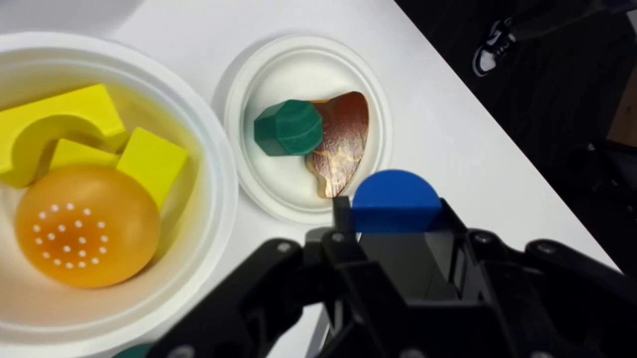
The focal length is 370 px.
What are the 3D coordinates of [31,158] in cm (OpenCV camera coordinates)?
(-14.7, -1.1, 18.5)

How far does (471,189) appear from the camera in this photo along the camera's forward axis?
40.5 centimetres

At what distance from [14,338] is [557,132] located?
2.19 meters

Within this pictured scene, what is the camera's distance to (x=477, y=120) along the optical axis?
0.41 metres

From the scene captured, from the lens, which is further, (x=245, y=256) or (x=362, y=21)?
(x=362, y=21)

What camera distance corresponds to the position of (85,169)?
0.607 ft

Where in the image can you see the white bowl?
[222,199]

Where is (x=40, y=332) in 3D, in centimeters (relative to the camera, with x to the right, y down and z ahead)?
(-13.2, 7.1, 17.1)

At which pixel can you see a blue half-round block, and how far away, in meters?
[396, 196], 0.157 meters

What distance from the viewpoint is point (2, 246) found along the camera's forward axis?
7.40 inches

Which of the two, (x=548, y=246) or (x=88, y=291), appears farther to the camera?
(x=88, y=291)

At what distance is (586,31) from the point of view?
6.428 feet

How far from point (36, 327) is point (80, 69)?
0.412 feet

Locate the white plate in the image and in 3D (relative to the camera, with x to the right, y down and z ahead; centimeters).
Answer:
(280,184), at (-3.2, 0.3, 29.0)

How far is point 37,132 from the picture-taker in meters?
0.18

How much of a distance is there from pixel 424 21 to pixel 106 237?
144.1 centimetres

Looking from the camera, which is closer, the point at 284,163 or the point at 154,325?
the point at 154,325

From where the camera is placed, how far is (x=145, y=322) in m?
0.19

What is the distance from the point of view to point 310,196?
11.98 inches

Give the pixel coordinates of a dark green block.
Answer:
[291, 129]

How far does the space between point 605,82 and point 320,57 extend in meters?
2.46
